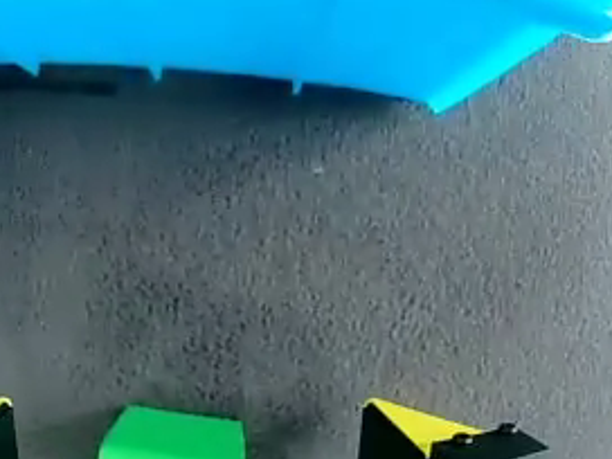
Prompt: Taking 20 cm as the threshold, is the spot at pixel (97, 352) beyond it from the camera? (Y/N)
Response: N

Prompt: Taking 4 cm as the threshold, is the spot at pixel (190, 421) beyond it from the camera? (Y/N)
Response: Y

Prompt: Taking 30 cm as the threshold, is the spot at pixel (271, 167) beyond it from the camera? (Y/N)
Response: N

